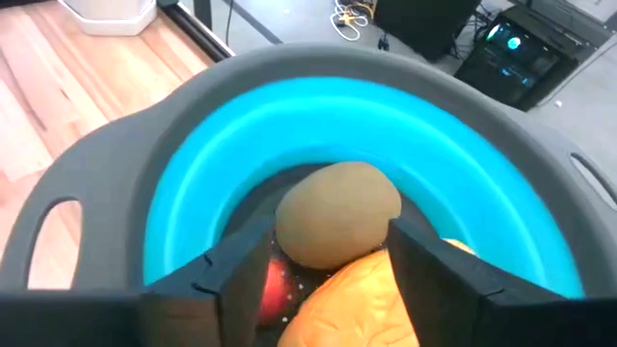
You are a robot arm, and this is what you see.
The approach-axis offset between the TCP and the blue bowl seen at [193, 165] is 0.034 m.
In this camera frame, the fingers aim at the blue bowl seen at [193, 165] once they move up.
